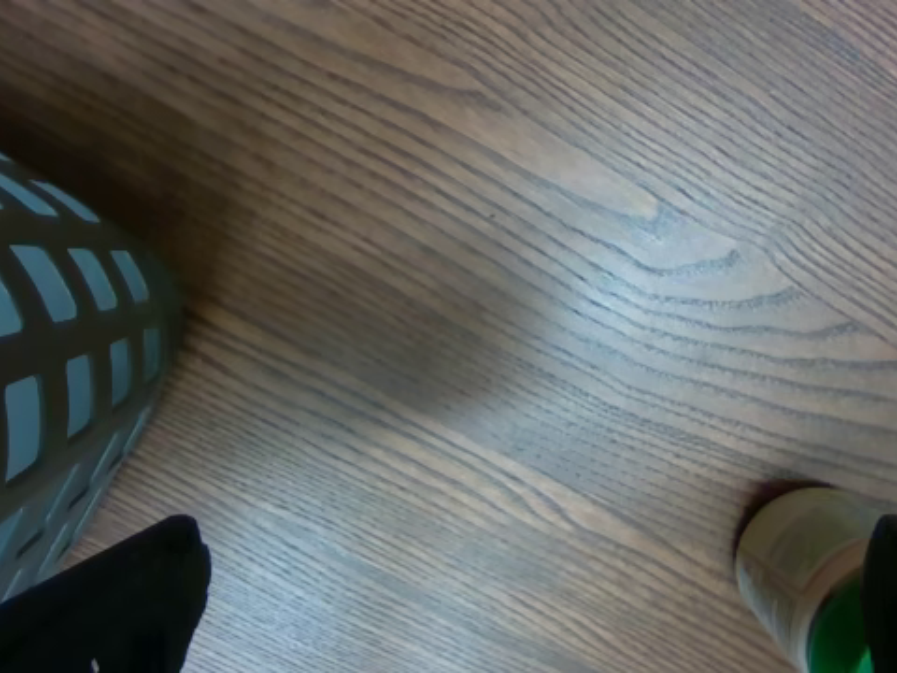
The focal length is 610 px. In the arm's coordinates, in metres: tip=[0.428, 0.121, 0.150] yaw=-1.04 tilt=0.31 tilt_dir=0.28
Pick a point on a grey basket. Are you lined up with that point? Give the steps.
Grey basket: pixel (42, 307)
Going straight down, the gripper lands at: (471, 360)
Gap right in the picture ≈ -0.097 m
Gap up in the picture ≈ 0.033 m
Picture right, in the arm's axes = (cos(yaw), sin(yaw)) = (cos(-1.04), sin(-1.04)) = (0.506, -0.862)
Picture up, in the arm's axes = (-sin(yaw), cos(yaw)) = (0.862, 0.506)
Move = gap right × picture right + gap up × picture up = -0.097 × (0.506, -0.862) + 0.033 × (0.862, 0.506) = (-0.021, 0.100) m
New position = tip + move = (0.428, 0.121) + (-0.021, 0.100) = (0.407, 0.221) m
Length of the move = √((-0.021)² + 0.100²) = 0.102 m
Lined up (within 0.02 m)? 0.102 ≥ 0.02, so no
